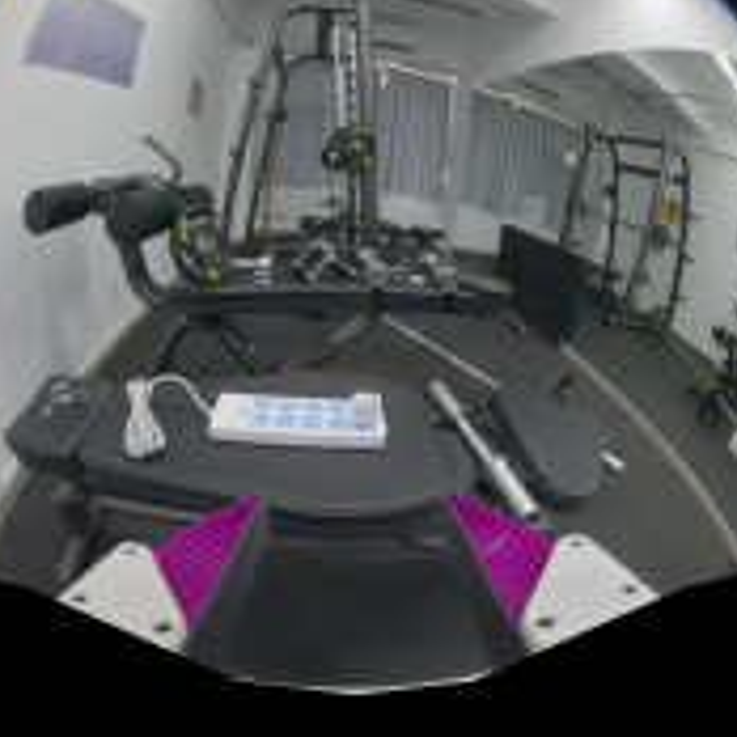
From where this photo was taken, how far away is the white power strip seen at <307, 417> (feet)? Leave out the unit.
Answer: 2.1
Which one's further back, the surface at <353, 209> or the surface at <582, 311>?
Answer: surface at <582, 311>
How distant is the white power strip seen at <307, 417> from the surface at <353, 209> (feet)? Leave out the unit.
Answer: 7.6
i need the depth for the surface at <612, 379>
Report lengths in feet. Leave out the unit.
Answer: 7.0
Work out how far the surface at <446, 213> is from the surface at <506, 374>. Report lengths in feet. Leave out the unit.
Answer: 11.5
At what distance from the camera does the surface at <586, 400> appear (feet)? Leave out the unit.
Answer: 6.3
